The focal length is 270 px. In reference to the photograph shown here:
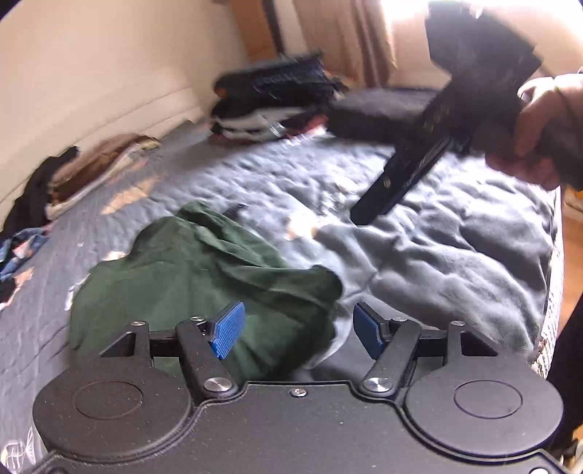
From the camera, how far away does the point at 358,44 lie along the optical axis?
3.688ft

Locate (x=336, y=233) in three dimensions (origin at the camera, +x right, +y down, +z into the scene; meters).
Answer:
(0.042, -0.009, 0.290)

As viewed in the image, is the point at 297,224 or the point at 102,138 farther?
the point at 102,138

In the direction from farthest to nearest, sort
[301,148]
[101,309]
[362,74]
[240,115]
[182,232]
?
[362,74], [240,115], [301,148], [182,232], [101,309]

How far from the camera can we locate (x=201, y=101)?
170.5 cm

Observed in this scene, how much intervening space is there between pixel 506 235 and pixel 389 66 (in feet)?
4.112

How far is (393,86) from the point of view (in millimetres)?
567

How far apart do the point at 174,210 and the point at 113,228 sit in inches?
7.43

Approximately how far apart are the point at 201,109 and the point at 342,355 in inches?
78.38

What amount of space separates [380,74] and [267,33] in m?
0.997

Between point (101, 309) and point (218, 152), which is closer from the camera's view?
point (101, 309)

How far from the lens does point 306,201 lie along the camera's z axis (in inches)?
14.48

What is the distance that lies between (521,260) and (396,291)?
0.120 metres

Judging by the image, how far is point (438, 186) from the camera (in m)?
0.286

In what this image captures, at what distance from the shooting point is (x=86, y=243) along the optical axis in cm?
51.1

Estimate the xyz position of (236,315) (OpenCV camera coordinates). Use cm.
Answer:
(-3.1, 3.8, 13.3)

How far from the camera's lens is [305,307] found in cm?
18.3

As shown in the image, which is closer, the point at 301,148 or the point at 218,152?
the point at 301,148

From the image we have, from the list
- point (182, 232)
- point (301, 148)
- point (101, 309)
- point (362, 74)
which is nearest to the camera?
point (101, 309)

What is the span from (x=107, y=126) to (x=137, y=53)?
562mm

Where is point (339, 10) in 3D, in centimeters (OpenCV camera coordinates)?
(22.0, -120.5, 103.0)

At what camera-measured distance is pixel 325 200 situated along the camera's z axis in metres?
0.353

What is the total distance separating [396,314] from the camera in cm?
18.7
